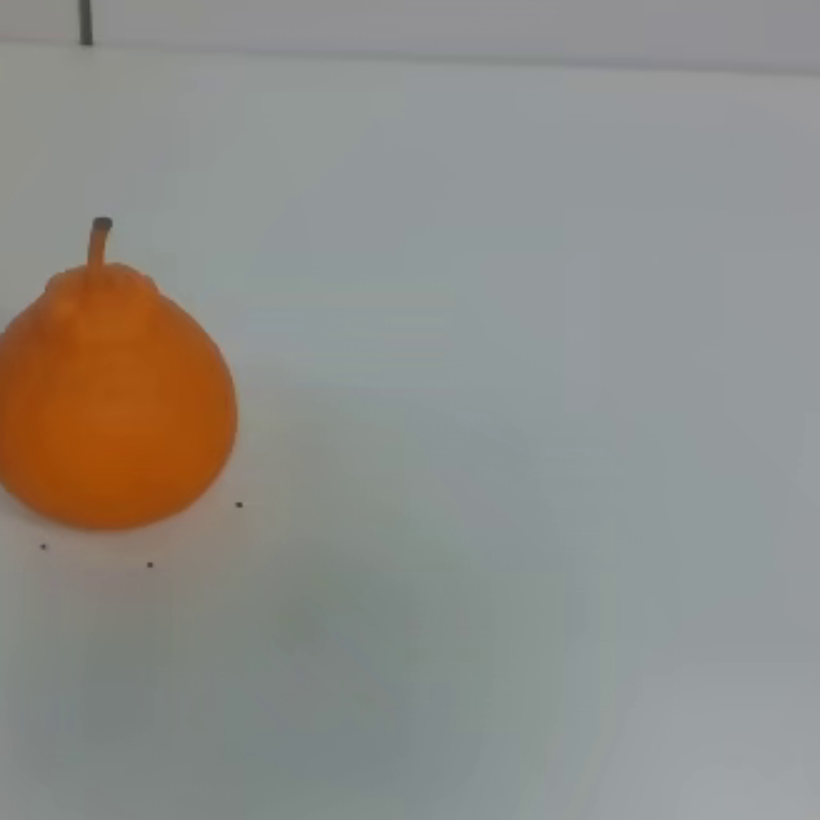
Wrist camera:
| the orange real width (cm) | 8.1 |
